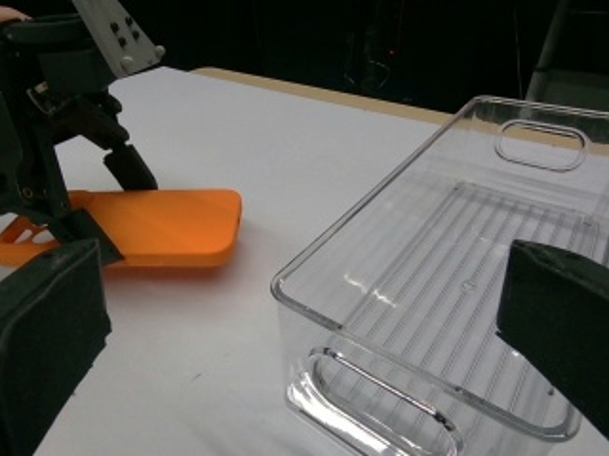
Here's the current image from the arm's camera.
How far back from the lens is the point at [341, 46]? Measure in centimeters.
About 163.6 centimetres.
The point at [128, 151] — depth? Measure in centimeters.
About 27.8 centimetres.
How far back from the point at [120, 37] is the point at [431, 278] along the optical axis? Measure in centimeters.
About 7.5 centimetres.
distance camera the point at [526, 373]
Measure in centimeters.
About 20.9 centimetres.
